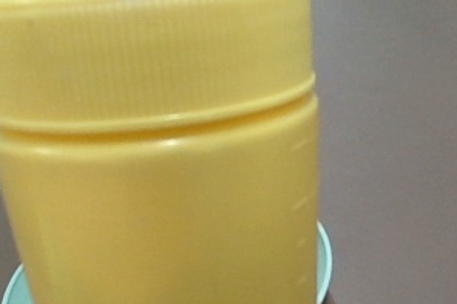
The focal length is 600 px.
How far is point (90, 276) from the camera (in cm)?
9.0
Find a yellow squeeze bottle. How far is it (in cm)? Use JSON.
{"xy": [148, 102], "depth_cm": 7.9}
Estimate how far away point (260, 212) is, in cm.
8.9
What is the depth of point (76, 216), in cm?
8.6
